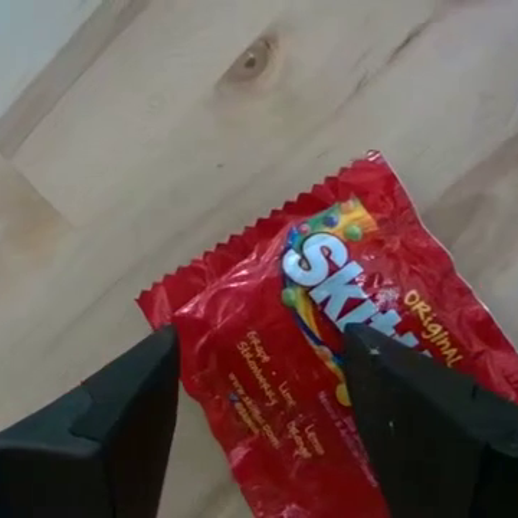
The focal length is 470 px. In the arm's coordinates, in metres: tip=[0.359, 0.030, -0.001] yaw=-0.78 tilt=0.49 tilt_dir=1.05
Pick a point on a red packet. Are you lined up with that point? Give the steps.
Red packet: pixel (337, 264)
Where the gripper would land: (264, 344)
Error right in the picture ~ 0.017 m
Error up in the picture ~ 0.018 m
Picture right, in the arm's axes = (cos(yaw), sin(yaw)) = (cos(-0.78), sin(-0.78)) = (0.711, -0.703)
Picture up, in the arm's axes = (-sin(yaw), cos(yaw)) = (0.703, 0.711)
Move = error right * picture right + error up * picture up = 0.017 * (0.711, -0.703) + 0.018 * (0.703, 0.711) = (0.025, 0.001) m
New position = tip + move = (0.359, 0.030) + (0.025, 0.001) = (0.384, 0.031) m
Distance to move = sqrt(0.025**2 + 0.001**2) = 0.025 m
Lined up (within 0.02 m)? 0.025 >= 0.02, so no
